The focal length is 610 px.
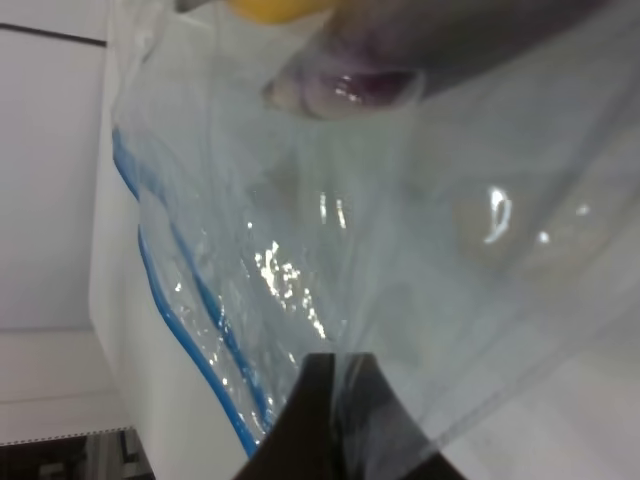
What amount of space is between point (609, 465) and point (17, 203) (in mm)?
706

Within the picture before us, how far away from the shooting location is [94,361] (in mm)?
1309

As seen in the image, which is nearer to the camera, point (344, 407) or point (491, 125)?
point (344, 407)

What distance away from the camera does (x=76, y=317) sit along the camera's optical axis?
33.28 inches

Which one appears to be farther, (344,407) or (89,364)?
(89,364)

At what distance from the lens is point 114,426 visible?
141.6 cm

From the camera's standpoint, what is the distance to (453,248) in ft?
0.656

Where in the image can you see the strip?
(178, 331)

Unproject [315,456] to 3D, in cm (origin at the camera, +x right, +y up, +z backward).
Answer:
(-0.1, -2.9, -8.1)

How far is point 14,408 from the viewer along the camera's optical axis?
1.308 m

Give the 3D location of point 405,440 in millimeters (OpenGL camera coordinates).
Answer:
(12, -28, -86)

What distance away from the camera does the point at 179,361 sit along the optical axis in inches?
16.42

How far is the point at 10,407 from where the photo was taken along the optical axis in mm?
1303

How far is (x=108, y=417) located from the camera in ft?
4.610

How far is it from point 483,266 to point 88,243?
2.213 ft

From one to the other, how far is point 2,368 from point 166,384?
0.936m

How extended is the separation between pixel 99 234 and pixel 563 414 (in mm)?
573

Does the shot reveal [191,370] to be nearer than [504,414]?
No
